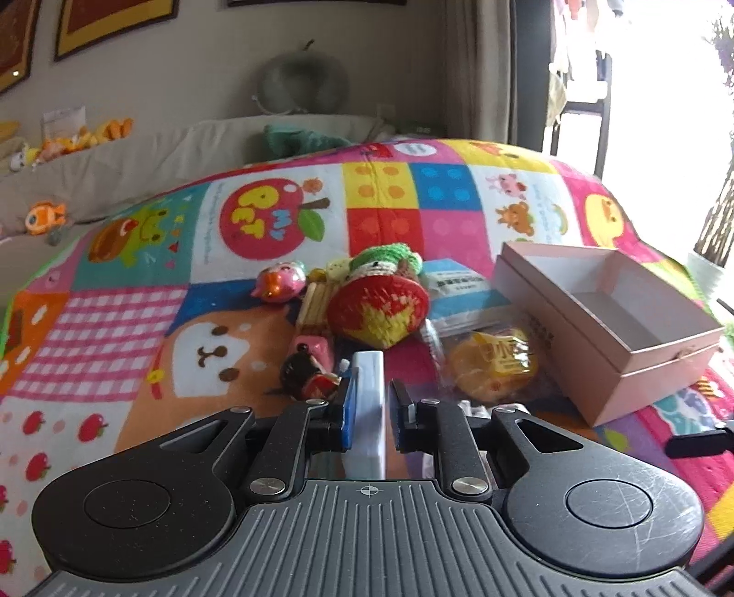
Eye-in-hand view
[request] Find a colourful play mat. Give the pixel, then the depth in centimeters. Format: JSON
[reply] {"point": [115, 322], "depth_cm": 31.4}
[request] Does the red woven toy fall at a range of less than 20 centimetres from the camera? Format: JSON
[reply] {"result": false}
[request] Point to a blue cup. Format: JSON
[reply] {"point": null}
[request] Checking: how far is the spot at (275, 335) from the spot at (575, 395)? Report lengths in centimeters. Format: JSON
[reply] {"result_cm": 25.2}
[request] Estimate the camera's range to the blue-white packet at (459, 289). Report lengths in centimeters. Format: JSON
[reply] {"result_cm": 29.4}
